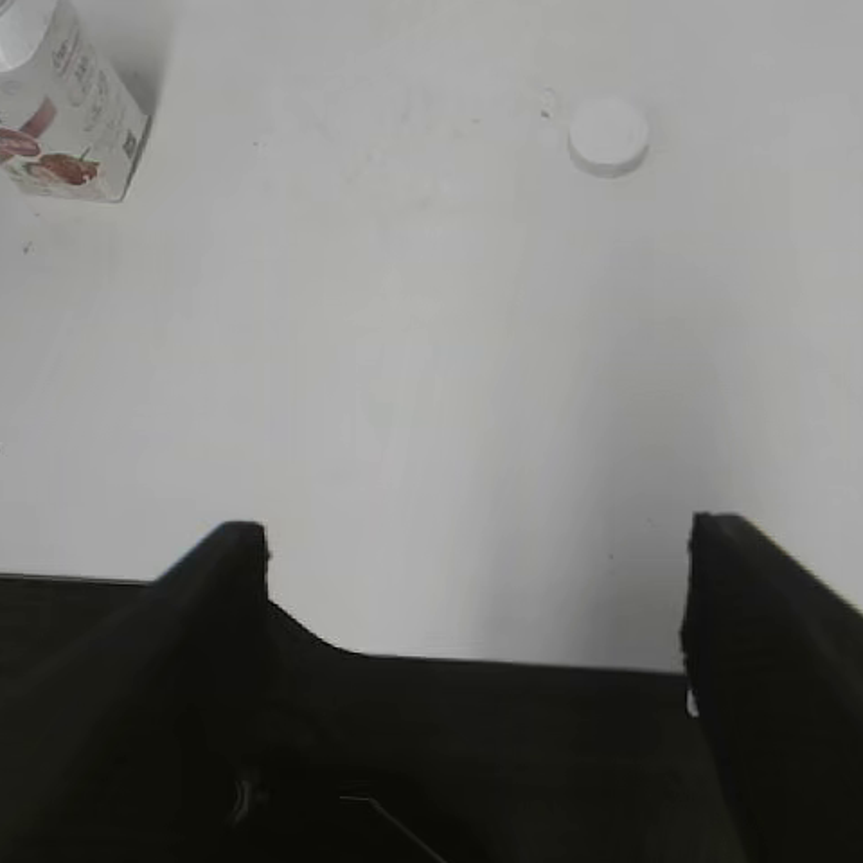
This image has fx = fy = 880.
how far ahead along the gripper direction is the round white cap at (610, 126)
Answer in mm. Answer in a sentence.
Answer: The gripper's remaining advance to be level with the round white cap at (610, 126) is 362mm.
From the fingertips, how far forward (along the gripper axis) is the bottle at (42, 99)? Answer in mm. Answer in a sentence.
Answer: For the fingertips to be even with the bottle at (42, 99), the arm must advance 313mm.
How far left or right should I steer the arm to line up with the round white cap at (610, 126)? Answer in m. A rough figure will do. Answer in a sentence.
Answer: Relative to the jaws, the side-to-side position of the round white cap at (610, 126) is 0.07m to the right.
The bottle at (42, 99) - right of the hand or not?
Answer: No
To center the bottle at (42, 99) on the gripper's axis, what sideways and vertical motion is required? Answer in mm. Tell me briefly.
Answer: The gripper should go 185mm to the left and 31mm up.
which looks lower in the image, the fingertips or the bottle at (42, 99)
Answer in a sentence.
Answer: In the image, the fingertips appear lower than the bottle at (42, 99).
